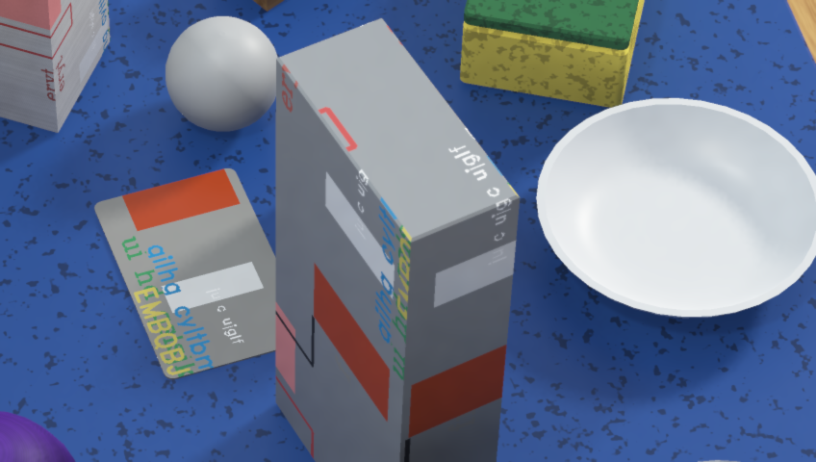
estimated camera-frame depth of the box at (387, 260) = 0.94 m
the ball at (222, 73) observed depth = 1.15 m
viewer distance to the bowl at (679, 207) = 1.16 m
